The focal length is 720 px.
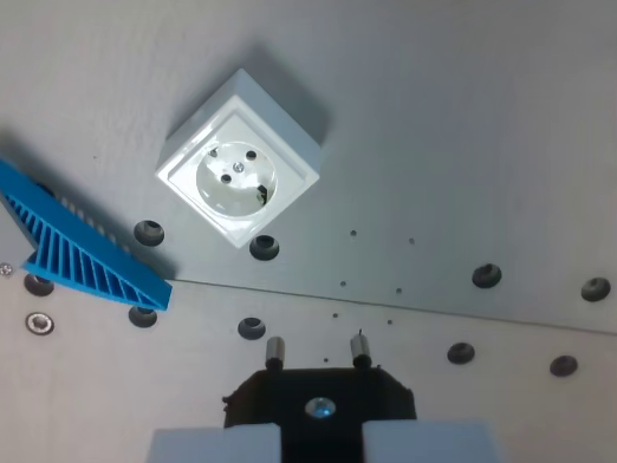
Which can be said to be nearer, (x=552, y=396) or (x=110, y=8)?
(x=110, y=8)

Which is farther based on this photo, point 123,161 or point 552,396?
point 552,396

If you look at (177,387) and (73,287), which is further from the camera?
(177,387)

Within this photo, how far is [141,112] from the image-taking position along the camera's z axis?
15.63 inches

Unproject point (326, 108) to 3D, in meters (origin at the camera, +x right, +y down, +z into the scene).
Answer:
(0.010, -0.067, 0.398)

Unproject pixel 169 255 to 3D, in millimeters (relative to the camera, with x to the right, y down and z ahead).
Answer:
(-83, 15, 439)

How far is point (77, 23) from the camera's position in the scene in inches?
14.81

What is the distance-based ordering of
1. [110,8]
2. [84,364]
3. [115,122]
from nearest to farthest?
[110,8]
[115,122]
[84,364]

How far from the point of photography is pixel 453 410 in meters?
0.502

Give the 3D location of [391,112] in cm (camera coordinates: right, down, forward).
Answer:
(4.5, -6.4, 40.0)

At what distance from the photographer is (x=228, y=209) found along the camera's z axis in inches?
14.67

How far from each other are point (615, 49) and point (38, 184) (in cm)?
32.0

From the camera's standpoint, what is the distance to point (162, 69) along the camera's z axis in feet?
1.269

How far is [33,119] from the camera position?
39.9 cm

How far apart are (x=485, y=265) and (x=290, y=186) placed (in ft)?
0.489

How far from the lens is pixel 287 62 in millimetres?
386

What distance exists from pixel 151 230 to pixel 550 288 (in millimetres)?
247

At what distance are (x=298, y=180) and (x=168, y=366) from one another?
18.3 centimetres

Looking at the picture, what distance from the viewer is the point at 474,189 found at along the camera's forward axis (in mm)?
423

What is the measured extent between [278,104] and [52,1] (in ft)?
0.404

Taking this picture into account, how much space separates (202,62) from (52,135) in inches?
3.69

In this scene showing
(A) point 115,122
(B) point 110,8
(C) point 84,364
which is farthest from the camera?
(C) point 84,364

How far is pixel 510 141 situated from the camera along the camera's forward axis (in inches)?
16.15
